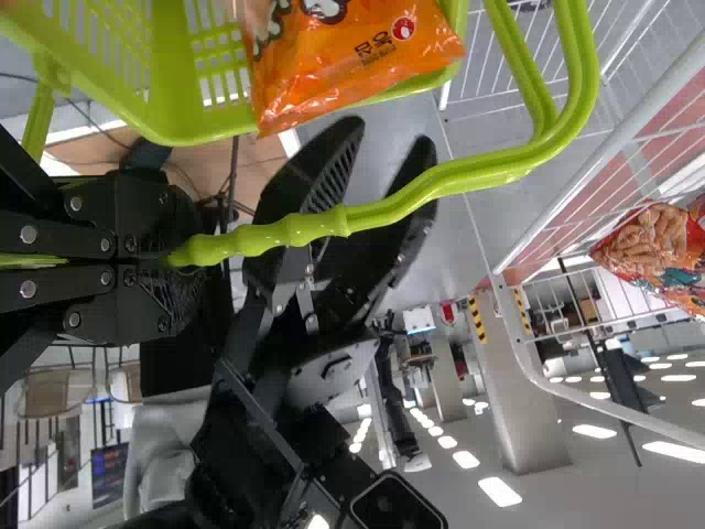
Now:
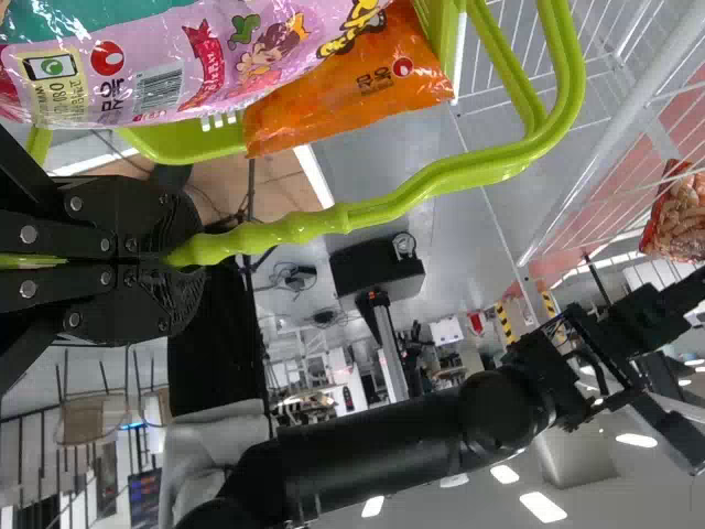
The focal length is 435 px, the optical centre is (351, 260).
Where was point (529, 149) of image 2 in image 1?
moved
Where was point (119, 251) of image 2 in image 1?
on the gripper
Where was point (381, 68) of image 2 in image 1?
moved
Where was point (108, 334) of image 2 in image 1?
on the gripper
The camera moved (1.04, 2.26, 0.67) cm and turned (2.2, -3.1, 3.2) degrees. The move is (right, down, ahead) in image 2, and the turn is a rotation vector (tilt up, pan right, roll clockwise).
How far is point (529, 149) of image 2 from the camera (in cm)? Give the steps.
Same point in image 1: it moved, so can't triangulate
Depth by eye ~ 20.8 cm
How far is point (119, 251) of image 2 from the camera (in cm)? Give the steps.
Same point in image 1: it moves with the camera, so can't triangulate
Depth by eye ~ 15.3 cm
